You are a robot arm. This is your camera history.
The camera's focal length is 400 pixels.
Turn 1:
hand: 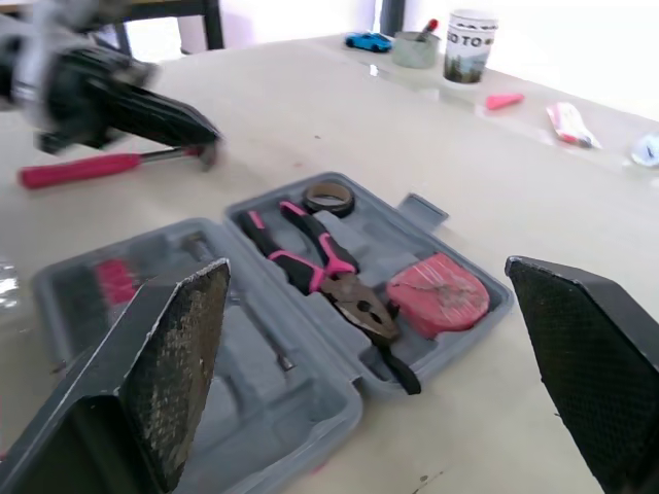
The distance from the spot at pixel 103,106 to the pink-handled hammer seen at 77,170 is 5.9 inches.
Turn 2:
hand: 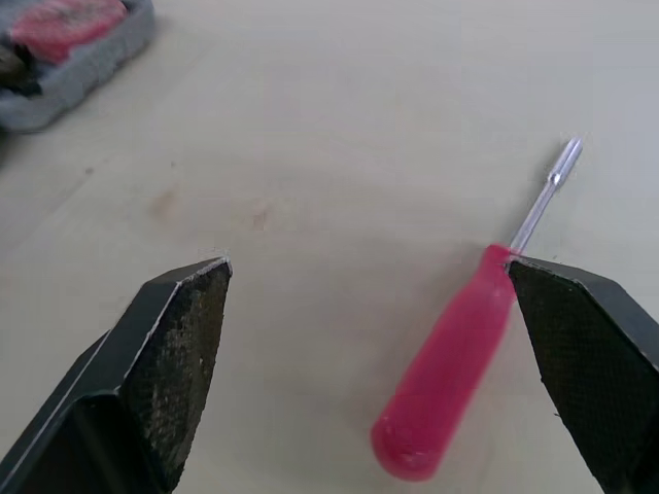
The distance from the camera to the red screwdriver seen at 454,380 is 4.6 inches.
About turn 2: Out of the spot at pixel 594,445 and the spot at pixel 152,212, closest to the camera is the spot at pixel 594,445.
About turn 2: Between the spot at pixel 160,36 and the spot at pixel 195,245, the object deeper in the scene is the spot at pixel 160,36.
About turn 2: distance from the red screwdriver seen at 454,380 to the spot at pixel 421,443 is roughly 0.8 inches
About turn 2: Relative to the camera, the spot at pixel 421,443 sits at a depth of 4.2 inches.
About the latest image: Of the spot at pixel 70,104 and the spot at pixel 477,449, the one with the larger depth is the spot at pixel 70,104.
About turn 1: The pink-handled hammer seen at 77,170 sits 14.8 inches from the camera.
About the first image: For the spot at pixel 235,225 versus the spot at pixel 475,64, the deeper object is the spot at pixel 475,64.
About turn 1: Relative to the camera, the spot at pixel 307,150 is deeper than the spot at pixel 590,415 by 15.0 inches.
